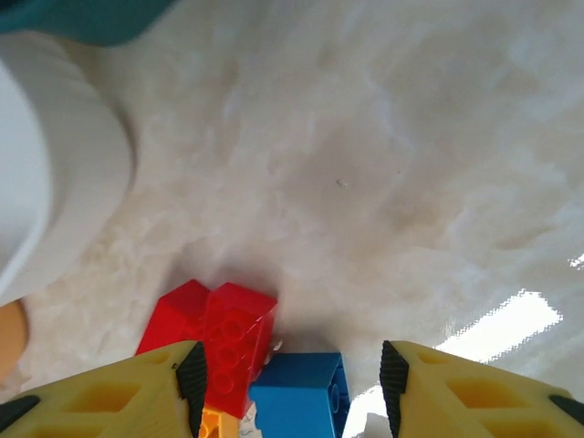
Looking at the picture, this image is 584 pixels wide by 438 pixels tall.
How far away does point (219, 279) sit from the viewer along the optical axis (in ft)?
0.668

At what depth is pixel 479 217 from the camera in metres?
0.155

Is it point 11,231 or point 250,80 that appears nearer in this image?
point 250,80

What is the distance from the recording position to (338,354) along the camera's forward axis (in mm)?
186

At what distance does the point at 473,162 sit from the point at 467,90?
0.098 ft

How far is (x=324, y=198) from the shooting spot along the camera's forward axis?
17.6cm

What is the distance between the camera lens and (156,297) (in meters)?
0.221

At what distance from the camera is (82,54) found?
0.207 meters

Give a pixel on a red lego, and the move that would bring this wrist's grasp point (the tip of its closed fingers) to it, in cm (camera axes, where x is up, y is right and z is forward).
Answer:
(228, 342), offset (-2.5, -3.3, 8.8)

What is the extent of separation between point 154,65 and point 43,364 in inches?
9.32

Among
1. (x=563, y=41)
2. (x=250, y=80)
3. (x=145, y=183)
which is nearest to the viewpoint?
(x=563, y=41)

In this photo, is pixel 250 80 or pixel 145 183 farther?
pixel 145 183

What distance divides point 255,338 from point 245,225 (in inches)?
2.29

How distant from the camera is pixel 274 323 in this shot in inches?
7.69

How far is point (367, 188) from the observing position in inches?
6.62

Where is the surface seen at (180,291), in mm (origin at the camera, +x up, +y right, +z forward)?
(-37, -60, 194)

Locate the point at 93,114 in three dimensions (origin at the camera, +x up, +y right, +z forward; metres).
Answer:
(0.055, -0.101, 0.180)

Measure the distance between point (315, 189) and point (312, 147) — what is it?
2.0 centimetres

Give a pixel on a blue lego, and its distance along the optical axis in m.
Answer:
(297, 392), 0.164 m
